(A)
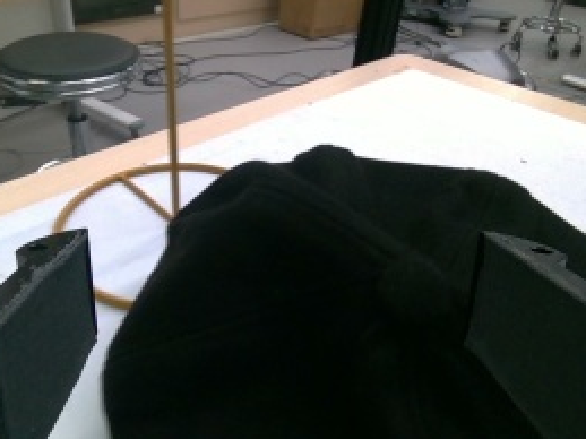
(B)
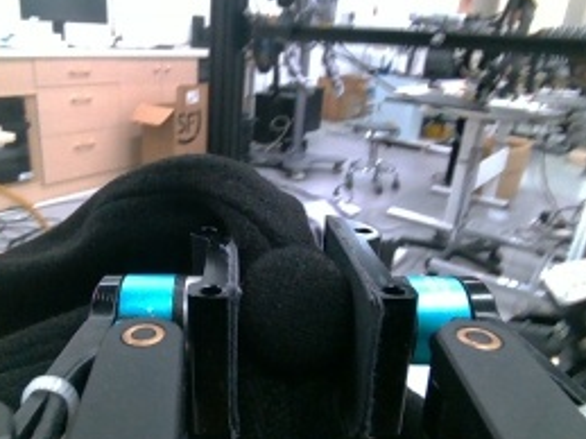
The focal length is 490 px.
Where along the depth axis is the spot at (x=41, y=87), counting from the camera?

2.508 metres

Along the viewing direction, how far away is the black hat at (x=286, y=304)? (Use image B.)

0.088 metres

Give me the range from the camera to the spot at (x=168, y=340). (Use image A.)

0.170 metres

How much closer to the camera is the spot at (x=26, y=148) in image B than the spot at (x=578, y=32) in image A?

0.598 metres

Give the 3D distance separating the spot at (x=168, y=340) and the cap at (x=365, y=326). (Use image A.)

0.070 metres

